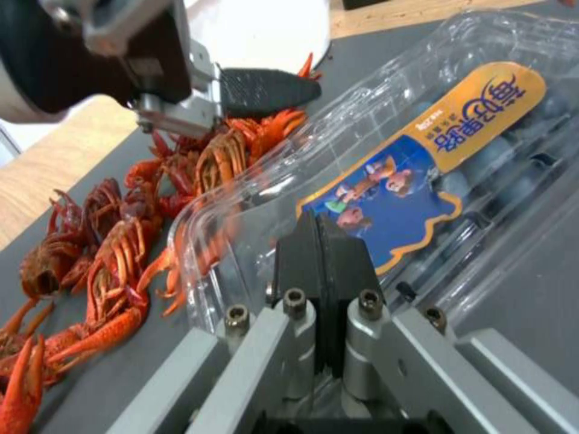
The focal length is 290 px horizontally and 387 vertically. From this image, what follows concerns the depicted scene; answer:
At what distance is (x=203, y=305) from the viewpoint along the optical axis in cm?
16.0

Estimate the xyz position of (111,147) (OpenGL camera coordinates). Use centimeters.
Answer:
(-24.0, 6.9, -39.1)

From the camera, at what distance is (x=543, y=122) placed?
0.524 ft

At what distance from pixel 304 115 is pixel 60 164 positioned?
1.286 feet

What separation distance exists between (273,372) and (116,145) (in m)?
0.40

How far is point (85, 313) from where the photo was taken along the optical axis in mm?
196

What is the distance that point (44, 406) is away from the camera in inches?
6.31

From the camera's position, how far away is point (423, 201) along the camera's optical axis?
155mm

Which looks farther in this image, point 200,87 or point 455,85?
point 455,85

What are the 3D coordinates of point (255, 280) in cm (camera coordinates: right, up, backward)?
(-1.9, -2.6, -16.2)

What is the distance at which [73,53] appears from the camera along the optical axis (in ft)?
0.34

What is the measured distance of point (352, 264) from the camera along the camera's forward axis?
106 mm

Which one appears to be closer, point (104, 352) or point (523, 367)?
point (523, 367)

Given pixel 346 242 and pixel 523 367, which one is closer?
pixel 523 367

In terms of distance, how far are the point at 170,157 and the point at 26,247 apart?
0.612ft

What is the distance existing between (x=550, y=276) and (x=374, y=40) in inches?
9.73

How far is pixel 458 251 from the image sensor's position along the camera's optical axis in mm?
133

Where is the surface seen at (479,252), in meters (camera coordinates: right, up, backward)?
(0.083, -0.012, -0.129)

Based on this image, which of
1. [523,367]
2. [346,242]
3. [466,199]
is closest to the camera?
[523,367]

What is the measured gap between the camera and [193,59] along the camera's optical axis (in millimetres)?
154

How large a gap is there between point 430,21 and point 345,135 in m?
0.15

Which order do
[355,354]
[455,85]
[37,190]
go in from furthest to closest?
[37,190] → [455,85] → [355,354]

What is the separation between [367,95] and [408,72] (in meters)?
0.04
